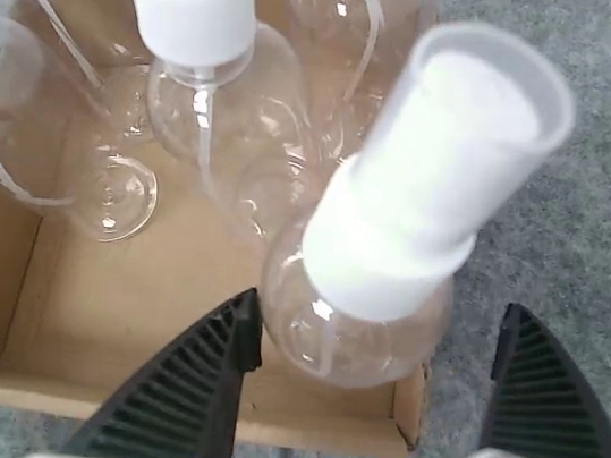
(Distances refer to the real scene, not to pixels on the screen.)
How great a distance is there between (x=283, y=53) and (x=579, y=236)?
142mm

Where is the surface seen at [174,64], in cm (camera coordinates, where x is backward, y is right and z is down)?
(-11.5, -3.0, -3.7)

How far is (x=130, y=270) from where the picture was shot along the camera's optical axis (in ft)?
0.69

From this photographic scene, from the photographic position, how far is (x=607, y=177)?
20.7 centimetres

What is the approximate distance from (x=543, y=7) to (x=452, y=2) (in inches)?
1.67

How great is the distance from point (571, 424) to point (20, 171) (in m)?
0.20

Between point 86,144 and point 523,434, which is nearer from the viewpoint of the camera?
point 523,434

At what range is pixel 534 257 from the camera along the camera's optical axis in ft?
0.65

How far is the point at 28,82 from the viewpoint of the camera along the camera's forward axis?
0.15 m

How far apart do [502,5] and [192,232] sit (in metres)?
0.18

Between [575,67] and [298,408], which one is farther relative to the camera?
[575,67]

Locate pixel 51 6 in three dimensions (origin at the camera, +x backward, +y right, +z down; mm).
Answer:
(-214, -105, -93)

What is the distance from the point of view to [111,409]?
8.8cm

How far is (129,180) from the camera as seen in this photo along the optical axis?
222 millimetres

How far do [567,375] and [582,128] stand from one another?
0.15 meters

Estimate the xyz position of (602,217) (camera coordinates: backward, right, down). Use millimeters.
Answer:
(-201, 118, -5)

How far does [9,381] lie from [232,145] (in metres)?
0.10

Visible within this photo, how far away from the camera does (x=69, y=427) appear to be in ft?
0.63

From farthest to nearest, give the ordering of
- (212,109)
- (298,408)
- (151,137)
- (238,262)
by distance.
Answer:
1. (151,137)
2. (238,262)
3. (298,408)
4. (212,109)

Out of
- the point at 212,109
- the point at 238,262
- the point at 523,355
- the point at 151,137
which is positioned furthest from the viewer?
the point at 151,137

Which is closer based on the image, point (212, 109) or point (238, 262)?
point (212, 109)

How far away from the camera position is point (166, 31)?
105mm

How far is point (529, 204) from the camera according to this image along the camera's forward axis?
206mm
